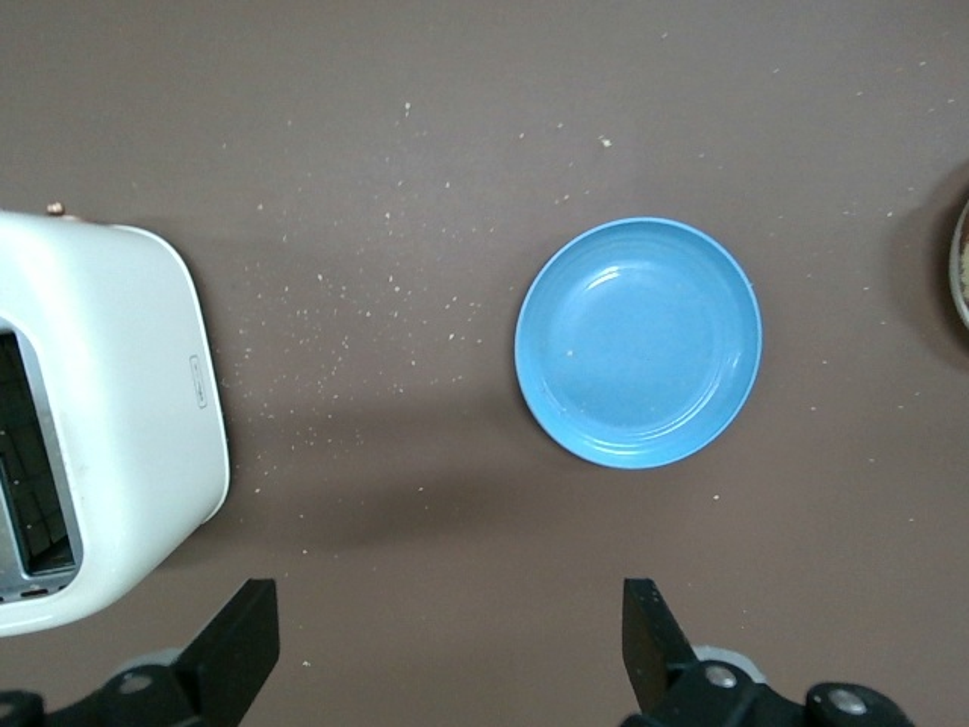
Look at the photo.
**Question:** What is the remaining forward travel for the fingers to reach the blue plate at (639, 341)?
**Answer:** 12.5 in.

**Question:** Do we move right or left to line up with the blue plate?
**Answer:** Right.

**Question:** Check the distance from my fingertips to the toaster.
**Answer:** 9.3 in.

